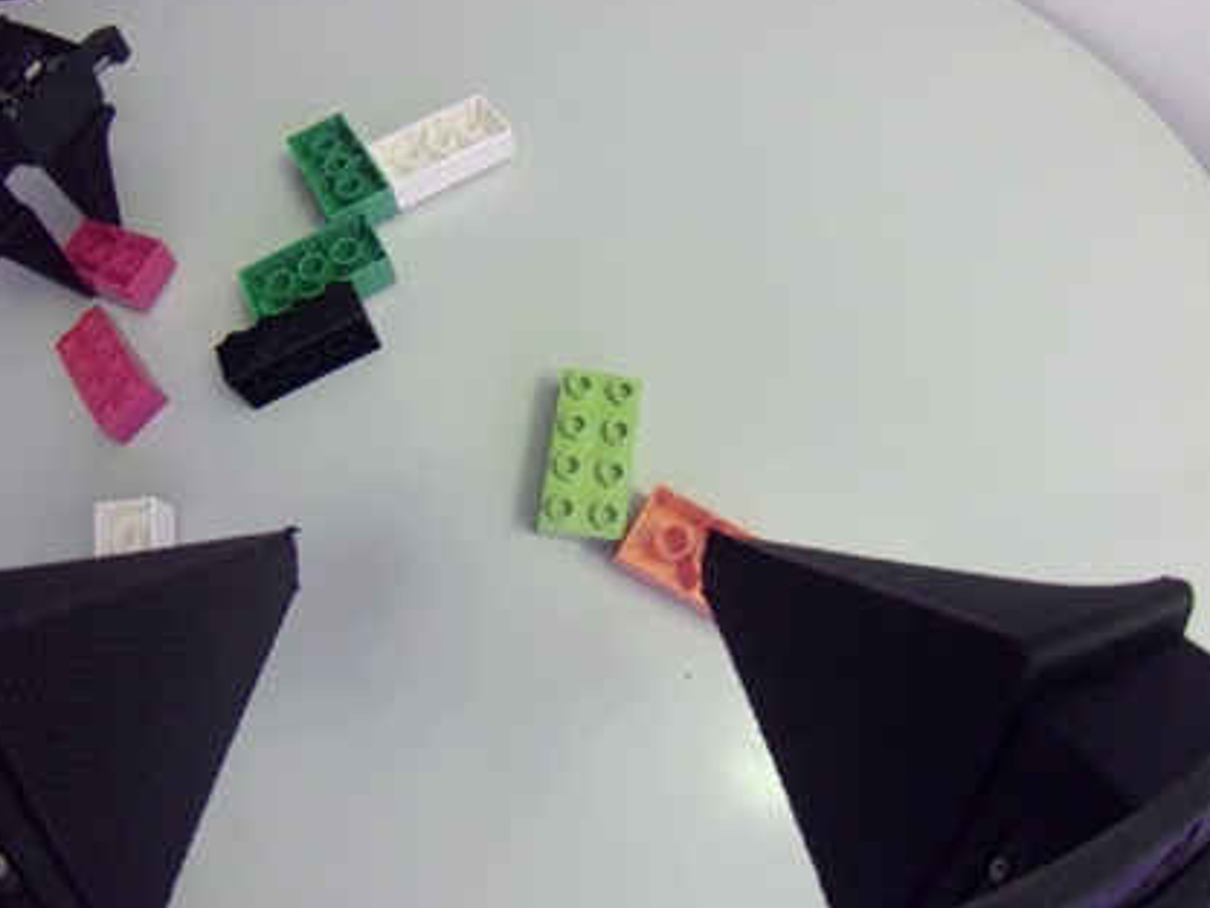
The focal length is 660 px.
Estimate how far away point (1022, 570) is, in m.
0.23
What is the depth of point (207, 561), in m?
0.08
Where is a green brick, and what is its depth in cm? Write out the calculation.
Pixel: (596, 410)
Edges: (580, 536), (603, 375)
Apparent size = √((603 − 580)² + (536 − 375)²) = 163 px
True size ≈ 6.1 cm
Distance from the camera = focal length × true size / apparent size = 660 × 6.1 / 163 = 24.7 cm
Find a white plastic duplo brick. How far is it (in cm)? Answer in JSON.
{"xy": [454, 146], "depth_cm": 30.3}
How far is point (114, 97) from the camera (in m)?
0.36
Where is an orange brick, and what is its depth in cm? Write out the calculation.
Pixel: (660, 555)
Edges: (659, 586), (704, 508)
Apparent size = √((704 − 659)² + (586 − 508)²) = 90 px
True size ≈ 3.3 cm
Distance from the camera = focal length × true size / apparent size = 660 × 3.3 / 90 = 24.2 cm
